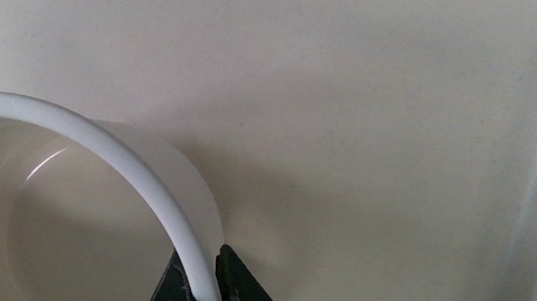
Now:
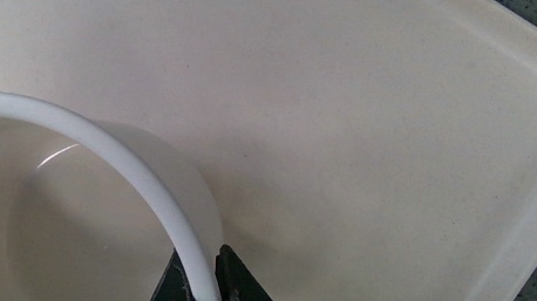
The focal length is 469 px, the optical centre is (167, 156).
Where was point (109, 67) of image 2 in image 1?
[80, 82]
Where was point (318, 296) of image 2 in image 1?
[363, 239]
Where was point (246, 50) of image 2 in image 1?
[206, 19]
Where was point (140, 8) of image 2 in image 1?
[90, 17]
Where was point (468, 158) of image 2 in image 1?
[472, 45]
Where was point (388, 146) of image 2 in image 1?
[383, 62]
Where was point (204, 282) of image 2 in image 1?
on the gripper
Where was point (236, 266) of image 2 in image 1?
on the gripper
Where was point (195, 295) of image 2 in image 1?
on the gripper
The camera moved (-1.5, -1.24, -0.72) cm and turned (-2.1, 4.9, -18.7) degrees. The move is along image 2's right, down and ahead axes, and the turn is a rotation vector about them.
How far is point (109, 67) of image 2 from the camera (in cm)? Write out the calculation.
In image 1: (80, 82)
Lens distortion: small
With the camera's turn undone = (80, 82) rotated by (2.1, -4.9, 18.7) degrees = (70, 32)
Parallax in x = 70 − 109 = -39 px
Pixels from centre = 70 − 167 = -97 px
Depth = (focal length × move right − pixels from centre × move ahead) ÷ parallax = (469 × (-1.5) − (-97) × (-0.72)) ÷ (-39) = (-703.5 − 69.84) ÷ (-39) = -773.34 ÷ (-39) = 19.8 cm
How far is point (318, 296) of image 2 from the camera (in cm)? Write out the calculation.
In image 1: (363, 239)
Lens distortion: small
With the camera's turn undone = (363, 239) rotated by (2.1, -4.9, 18.7) degrees = (284, 269)
Parallax in x = 284 − 318 = -34 px
Pixels from centre = 284 − 167 = 117 px
Depth = (focal length × move right − pixels from centre × move ahead) ÷ parallax = (469 × (-1.5) − 117 × (-0.72)) ÷ (-34) = (-703.5 − (-84.24)) ÷ (-34) = -619.26 ÷ (-34) = 18.2 cm
